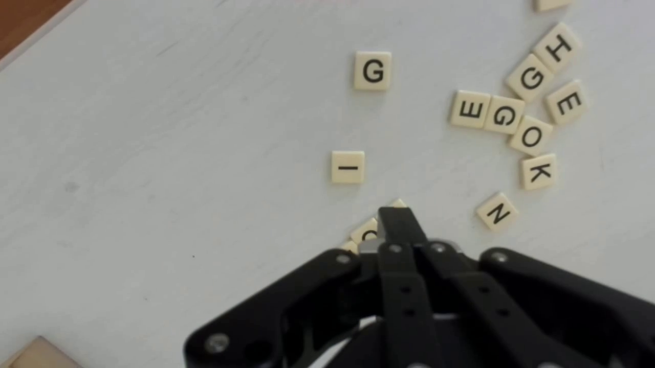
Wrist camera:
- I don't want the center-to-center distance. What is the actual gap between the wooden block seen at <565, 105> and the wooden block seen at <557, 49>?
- Approx. 0.9 centimetres
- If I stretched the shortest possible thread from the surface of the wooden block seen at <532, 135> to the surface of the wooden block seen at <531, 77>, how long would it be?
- Approx. 0.9 centimetres
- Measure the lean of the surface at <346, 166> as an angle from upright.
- Approx. 88°
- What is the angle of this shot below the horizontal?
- Approx. 70°
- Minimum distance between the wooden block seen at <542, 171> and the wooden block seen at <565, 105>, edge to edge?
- Approx. 1.7 centimetres
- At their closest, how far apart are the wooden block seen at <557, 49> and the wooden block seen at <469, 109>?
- Approx. 3.0 centimetres
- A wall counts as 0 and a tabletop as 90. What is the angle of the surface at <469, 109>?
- Approx. 89°
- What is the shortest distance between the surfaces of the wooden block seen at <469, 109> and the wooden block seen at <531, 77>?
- Approx. 1.1 centimetres
